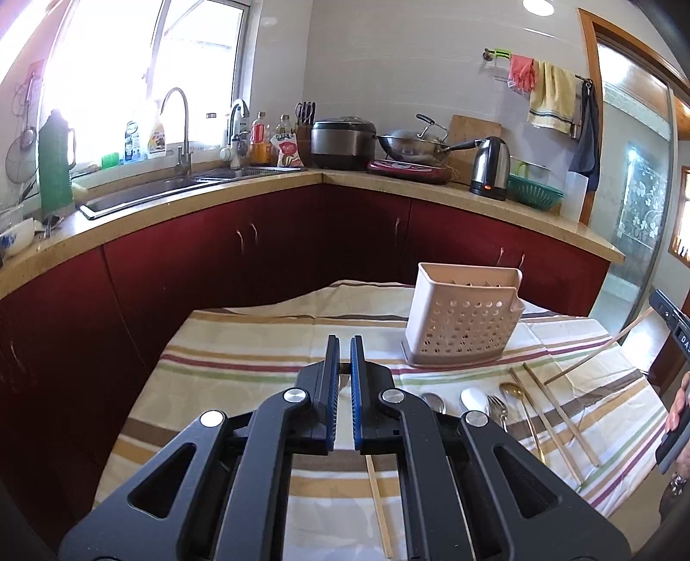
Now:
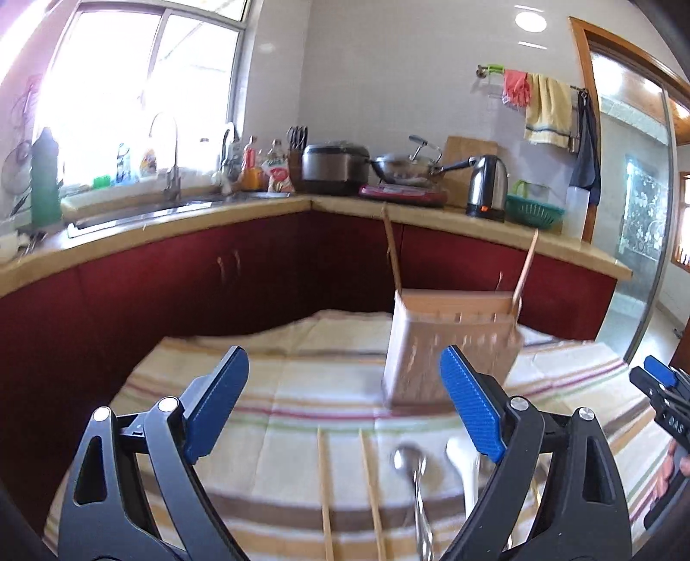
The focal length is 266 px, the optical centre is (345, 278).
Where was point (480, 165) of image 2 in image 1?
[484, 146]
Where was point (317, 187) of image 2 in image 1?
[327, 161]
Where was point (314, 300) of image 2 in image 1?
[326, 272]
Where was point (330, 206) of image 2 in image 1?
[341, 180]
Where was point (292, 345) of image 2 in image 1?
[316, 310]
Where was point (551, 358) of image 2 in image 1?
[547, 327]
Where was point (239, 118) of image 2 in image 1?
[245, 92]
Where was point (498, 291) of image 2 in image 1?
[499, 266]
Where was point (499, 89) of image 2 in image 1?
[505, 72]
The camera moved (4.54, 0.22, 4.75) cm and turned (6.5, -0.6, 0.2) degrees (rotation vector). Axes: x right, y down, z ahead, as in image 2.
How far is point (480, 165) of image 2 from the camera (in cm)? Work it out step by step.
Match in image 1: (484, 146)
Lens distortion: too large to triangulate
Depth by eye ≈ 73.7 cm
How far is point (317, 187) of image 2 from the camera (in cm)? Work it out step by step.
Match in image 1: (327, 161)
Lens distortion: too large to triangulate
Depth by eye ≈ 103.5 cm
